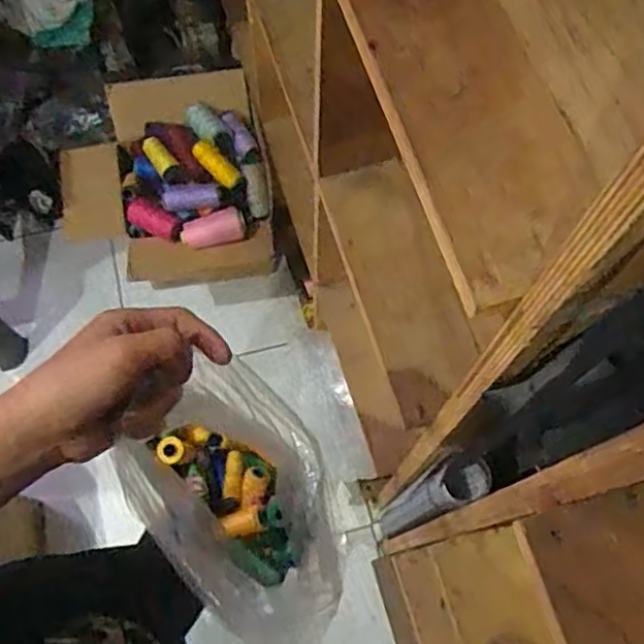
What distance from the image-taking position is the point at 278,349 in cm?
138.8

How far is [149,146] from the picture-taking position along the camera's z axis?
1.288m

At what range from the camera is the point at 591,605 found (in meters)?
0.388

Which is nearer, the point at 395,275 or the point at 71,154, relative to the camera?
the point at 395,275

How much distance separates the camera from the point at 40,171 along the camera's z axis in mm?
1395

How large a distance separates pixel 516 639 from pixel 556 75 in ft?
1.631

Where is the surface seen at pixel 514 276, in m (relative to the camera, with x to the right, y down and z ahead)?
(0.117, -0.028, 0.405)

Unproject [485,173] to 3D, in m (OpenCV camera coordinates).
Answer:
(0.105, -0.095, 0.429)

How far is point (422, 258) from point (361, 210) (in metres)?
0.104

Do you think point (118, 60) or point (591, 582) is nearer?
point (591, 582)

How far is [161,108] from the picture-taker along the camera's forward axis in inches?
50.64

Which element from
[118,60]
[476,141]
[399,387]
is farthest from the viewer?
[118,60]

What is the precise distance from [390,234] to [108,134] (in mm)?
817

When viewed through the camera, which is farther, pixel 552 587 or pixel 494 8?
pixel 494 8

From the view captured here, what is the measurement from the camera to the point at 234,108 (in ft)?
4.167

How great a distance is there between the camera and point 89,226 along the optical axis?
147.1cm

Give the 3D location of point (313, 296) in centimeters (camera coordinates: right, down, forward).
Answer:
(-1.8, -5.3, 139.1)

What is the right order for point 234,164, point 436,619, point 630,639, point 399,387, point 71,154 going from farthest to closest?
point 71,154, point 234,164, point 436,619, point 399,387, point 630,639

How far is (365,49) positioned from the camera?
488mm

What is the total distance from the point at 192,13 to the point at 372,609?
4.121ft

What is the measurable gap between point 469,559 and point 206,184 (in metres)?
0.812

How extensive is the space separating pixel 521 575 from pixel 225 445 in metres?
0.316

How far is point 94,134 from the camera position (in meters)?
1.358
